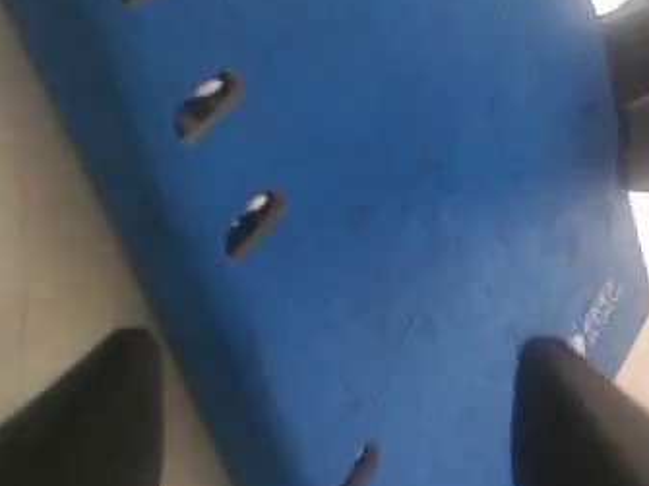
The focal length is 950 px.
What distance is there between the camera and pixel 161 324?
0.139 meters

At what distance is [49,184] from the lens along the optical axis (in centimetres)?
13.2

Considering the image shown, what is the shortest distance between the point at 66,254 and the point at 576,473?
75 mm

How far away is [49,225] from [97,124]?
0.057ft

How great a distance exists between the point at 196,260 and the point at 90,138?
0.069 ft

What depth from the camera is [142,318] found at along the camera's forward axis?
147mm

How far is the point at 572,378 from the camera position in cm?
10.5

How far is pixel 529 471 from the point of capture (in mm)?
115

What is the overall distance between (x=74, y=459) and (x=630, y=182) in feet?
0.692

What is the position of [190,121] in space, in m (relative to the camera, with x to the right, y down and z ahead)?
(-0.018, -0.016, 0.126)

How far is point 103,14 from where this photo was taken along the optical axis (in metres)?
0.115

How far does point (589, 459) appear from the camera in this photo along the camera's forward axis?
0.308 ft

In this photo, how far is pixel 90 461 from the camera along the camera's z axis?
90 millimetres

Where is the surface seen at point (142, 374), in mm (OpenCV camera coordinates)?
(-20, 14, 108)

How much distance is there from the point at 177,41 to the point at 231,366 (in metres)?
0.046

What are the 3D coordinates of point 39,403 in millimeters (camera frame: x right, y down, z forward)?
(-28, 16, 96)

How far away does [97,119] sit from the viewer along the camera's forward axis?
0.403 ft
